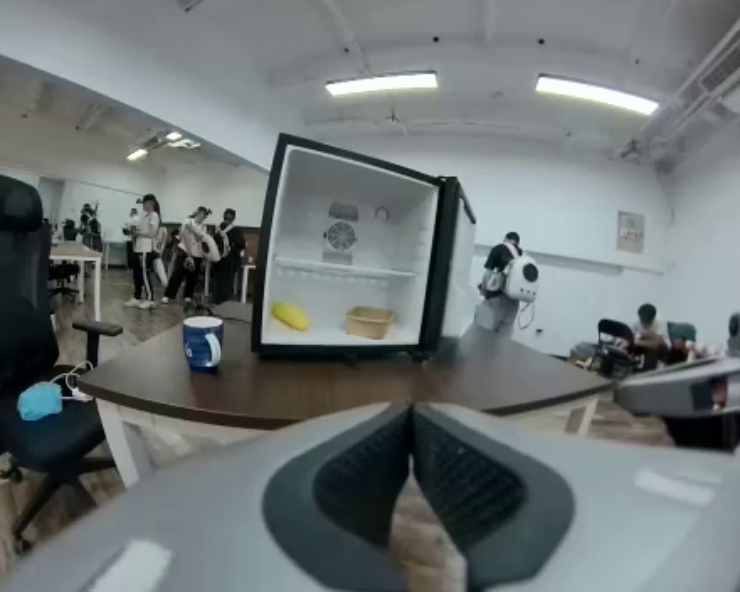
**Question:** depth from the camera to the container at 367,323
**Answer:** 62 cm

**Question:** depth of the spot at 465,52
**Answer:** 194 cm

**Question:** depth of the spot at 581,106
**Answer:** 207 cm

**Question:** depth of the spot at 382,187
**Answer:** 65 cm

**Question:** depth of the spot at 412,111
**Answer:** 316 cm

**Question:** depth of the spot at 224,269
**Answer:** 354 cm

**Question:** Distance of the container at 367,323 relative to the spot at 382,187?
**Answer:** 37 cm

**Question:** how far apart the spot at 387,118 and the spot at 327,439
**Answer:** 438 cm

